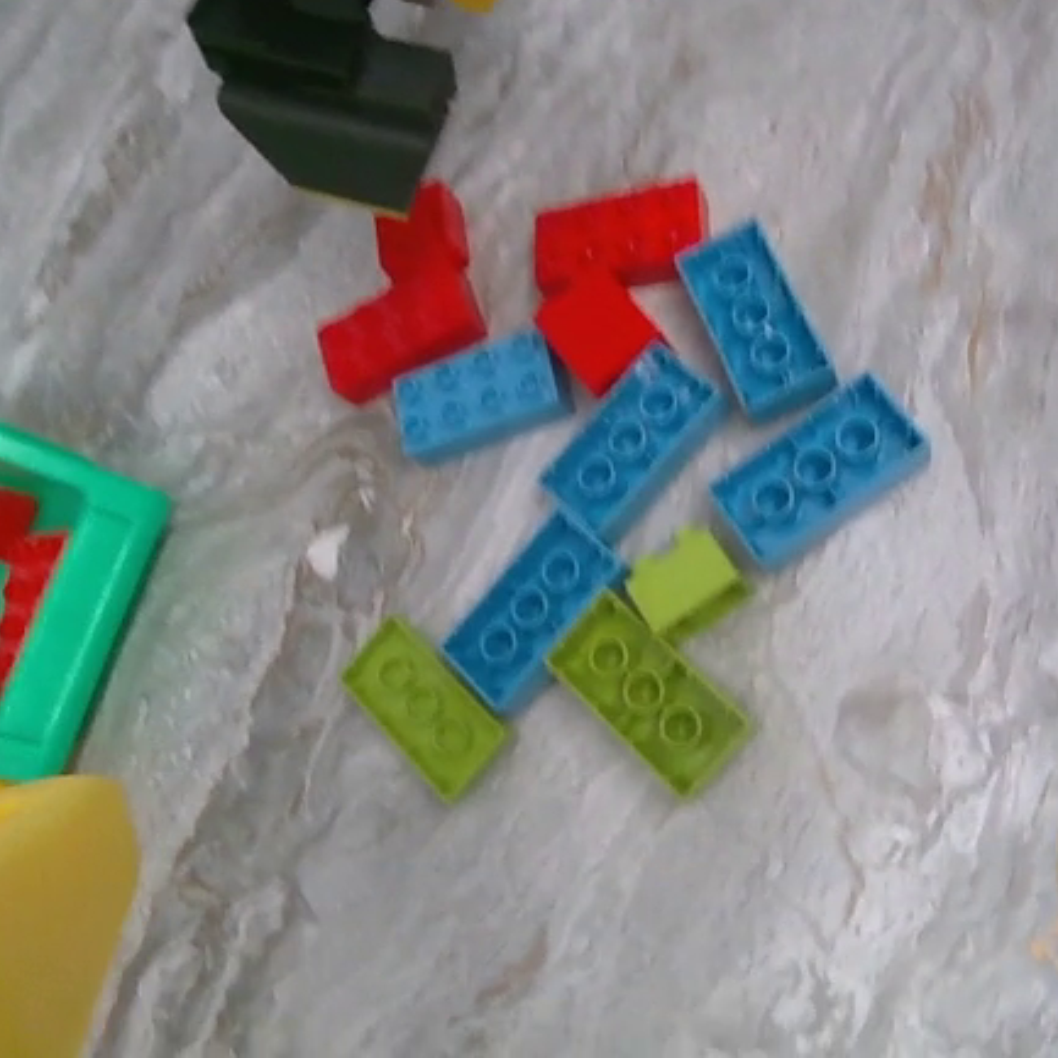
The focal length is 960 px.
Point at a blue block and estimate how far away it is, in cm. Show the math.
Location: (856, 445)
Edges: (733, 535), (903, 412)
Apparent span = √((903 − 733)² + (535 − 412)²) = 210 px
Actual span ≈ 6.5 cm
Depth = focal length × actual span / apparent span = 960 × 6.5 / 210 = 29.7 cm
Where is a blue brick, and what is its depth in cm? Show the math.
Location: (660, 411)
Edges: (574, 514), (692, 374)
Apparent span = √((692 − 574)² + (514 − 374)²) = 183 px
Actual span ≈ 6.2 cm
Depth = focal length × actual span / apparent span = 960 × 6.2 / 183 = 32.5 cm
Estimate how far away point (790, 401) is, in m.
0.317
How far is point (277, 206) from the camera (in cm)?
44.3
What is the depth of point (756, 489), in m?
0.303
